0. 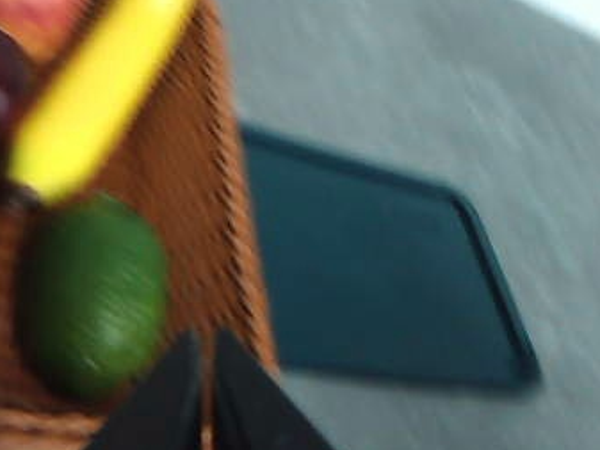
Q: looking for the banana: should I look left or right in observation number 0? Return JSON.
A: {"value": "left"}
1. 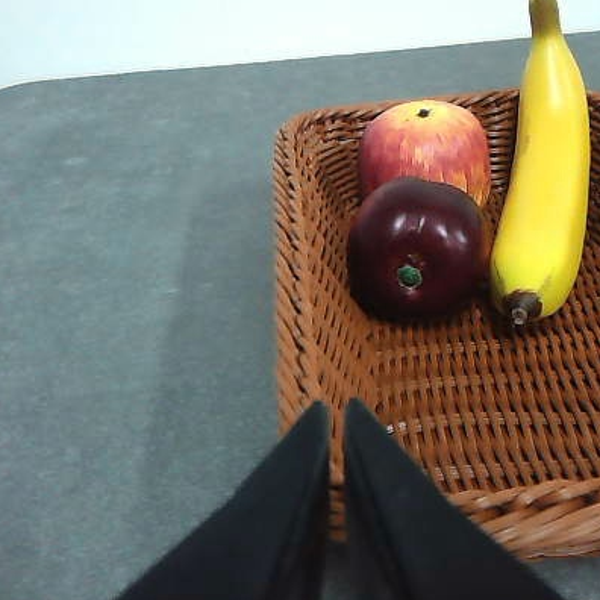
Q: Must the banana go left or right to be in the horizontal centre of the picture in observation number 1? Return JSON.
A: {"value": "left"}
